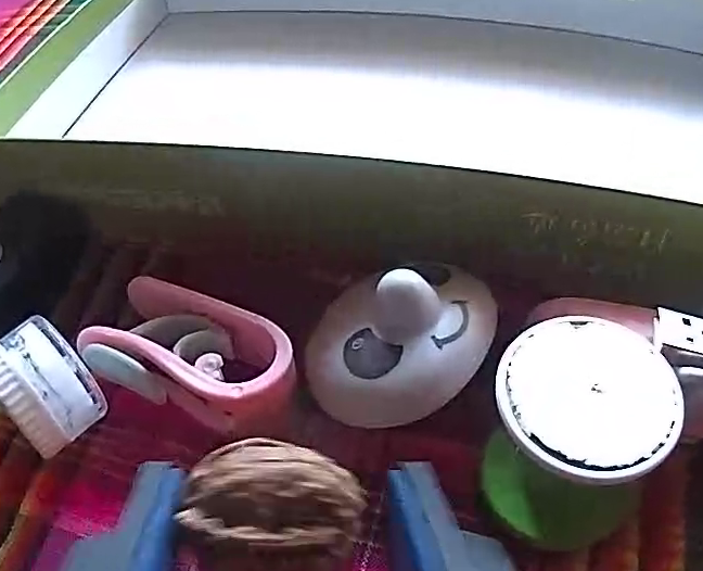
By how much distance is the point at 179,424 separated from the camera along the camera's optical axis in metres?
0.14

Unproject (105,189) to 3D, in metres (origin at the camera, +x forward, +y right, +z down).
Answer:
(0.169, -0.065, -0.026)

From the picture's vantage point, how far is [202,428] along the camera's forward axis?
0.464ft

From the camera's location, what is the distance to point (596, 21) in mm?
243

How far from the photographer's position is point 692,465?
130 millimetres

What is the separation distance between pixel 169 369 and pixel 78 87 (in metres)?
0.14

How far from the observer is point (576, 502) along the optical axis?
4.64 inches

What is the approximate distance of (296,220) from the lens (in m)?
0.16

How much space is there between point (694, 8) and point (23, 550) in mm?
287

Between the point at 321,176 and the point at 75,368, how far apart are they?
0.226ft

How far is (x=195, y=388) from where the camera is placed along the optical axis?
128 millimetres

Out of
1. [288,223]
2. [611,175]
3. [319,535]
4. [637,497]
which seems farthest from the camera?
[611,175]

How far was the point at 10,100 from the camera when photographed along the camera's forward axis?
0.19 m

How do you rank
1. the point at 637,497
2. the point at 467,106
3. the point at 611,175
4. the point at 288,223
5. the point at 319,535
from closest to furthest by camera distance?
the point at 319,535 → the point at 637,497 → the point at 288,223 → the point at 611,175 → the point at 467,106

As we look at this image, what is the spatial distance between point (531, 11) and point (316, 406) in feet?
0.63

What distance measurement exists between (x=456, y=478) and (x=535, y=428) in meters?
0.03

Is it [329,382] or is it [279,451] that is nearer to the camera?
[279,451]

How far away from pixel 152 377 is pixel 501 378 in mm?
72

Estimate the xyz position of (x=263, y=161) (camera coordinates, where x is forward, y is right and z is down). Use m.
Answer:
(0.151, -0.020, -0.029)

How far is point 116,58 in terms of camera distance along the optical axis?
0.793ft

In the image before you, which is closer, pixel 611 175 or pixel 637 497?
pixel 637 497

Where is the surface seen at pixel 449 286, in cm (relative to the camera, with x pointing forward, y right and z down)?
(14.1, 2.1, 0.0)

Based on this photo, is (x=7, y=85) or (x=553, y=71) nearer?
(x=7, y=85)
